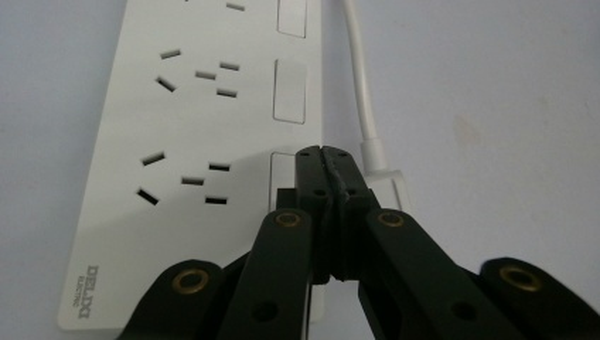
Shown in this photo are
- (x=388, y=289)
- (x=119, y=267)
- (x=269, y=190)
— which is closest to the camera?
(x=388, y=289)

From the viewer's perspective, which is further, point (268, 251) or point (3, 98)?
point (3, 98)

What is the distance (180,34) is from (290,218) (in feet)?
0.321

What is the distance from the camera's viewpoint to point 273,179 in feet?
0.404

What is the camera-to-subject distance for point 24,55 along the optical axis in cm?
12.9

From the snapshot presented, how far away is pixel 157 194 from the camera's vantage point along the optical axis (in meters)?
0.109

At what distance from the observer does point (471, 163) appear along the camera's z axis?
0.629 ft

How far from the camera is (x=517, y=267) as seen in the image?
0.200 ft

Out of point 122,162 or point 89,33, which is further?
point 89,33

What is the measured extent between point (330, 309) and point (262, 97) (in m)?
0.100

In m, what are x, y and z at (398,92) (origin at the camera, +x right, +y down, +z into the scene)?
(0.060, -0.047, 0.188)

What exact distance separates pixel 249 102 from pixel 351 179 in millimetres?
63

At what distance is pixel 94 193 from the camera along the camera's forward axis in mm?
103

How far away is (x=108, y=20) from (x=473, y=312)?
17.9 cm

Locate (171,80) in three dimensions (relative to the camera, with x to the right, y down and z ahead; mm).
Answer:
(-51, -36, 121)

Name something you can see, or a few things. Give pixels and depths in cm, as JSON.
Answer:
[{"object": "power strip", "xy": [205, 133], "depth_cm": 12.0}]

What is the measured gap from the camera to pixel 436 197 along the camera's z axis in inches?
6.93

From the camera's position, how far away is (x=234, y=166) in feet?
0.393
